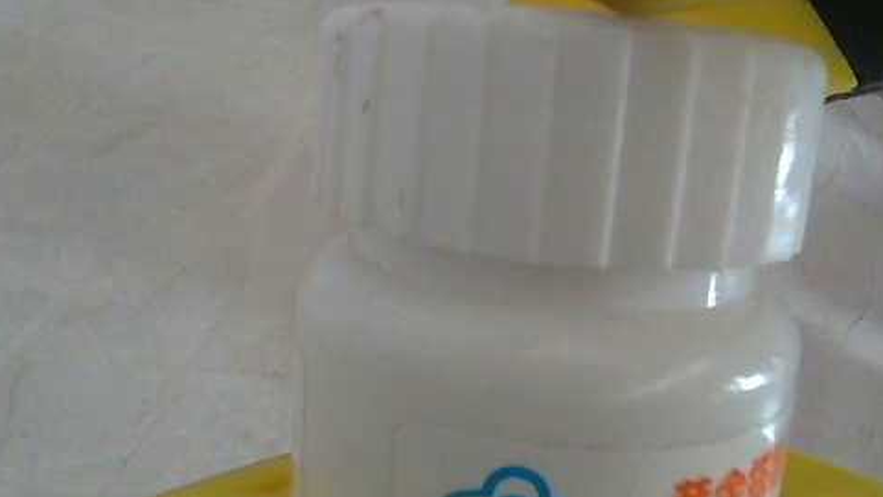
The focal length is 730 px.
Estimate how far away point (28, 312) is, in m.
0.32
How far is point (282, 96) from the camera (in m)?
0.44
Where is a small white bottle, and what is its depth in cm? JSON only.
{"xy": [552, 350], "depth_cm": 5.0}
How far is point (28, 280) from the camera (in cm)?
33.2
